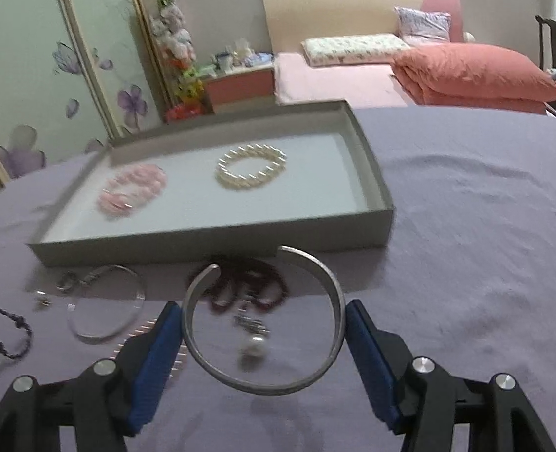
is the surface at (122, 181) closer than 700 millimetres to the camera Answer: yes
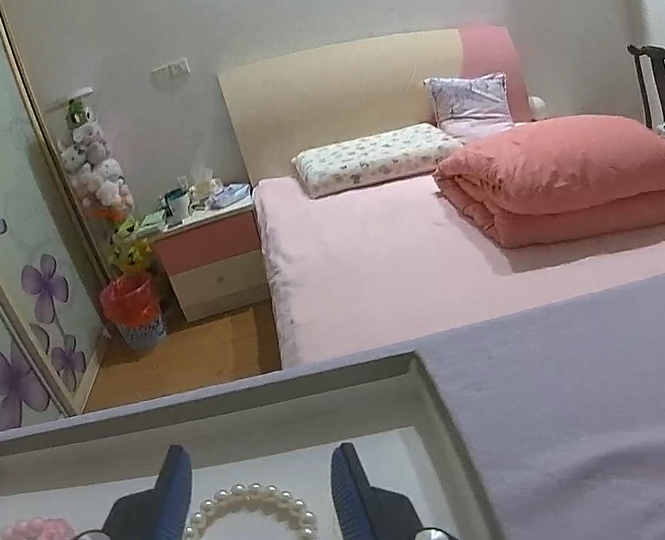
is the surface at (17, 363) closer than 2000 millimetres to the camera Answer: yes
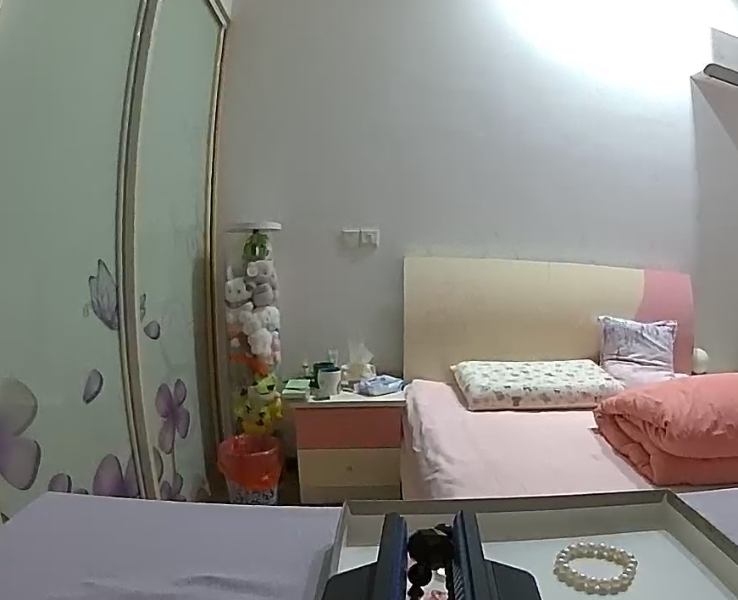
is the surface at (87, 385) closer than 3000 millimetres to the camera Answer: yes
